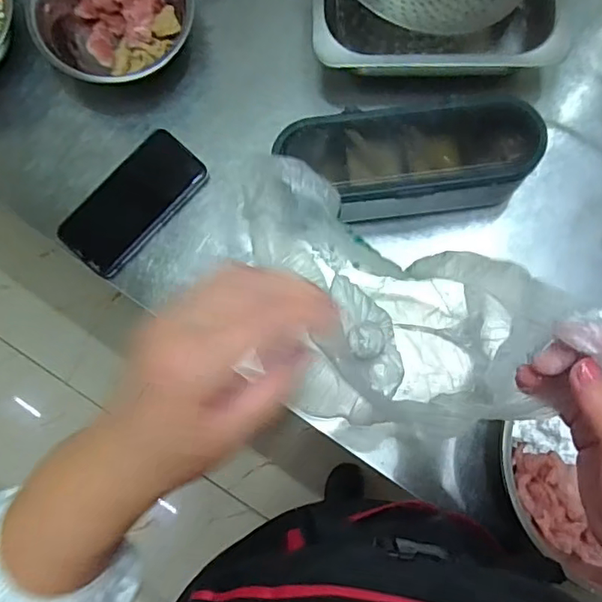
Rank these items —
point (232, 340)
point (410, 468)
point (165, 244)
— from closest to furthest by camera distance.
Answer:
point (232, 340)
point (410, 468)
point (165, 244)

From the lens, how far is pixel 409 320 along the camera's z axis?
56.5cm

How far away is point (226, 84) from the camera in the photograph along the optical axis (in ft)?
2.101

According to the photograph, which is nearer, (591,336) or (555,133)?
(591,336)

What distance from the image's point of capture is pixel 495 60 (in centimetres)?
58.2

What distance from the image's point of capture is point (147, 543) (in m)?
1.238

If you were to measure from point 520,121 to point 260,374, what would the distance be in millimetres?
410

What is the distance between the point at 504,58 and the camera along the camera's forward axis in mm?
579

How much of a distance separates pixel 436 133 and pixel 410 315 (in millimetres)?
182

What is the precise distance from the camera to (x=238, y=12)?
2.164ft

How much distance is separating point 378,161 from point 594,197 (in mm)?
242

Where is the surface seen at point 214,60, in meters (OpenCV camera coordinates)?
(-0.095, -0.270, 0.648)

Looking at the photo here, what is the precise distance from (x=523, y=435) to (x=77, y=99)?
0.607m

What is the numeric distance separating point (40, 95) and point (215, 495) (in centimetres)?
92.4

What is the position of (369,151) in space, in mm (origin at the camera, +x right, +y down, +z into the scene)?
(69, -145, 543)

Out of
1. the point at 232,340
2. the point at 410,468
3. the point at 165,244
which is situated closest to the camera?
the point at 232,340

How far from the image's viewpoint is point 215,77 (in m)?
0.644

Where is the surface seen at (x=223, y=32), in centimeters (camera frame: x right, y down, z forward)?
(-8.6, -30.4, 65.5)

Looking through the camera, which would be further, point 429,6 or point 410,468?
point 429,6

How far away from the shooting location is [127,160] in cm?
61.7

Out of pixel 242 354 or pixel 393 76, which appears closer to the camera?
pixel 242 354

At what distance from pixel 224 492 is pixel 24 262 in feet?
2.718

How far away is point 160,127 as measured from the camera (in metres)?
0.632
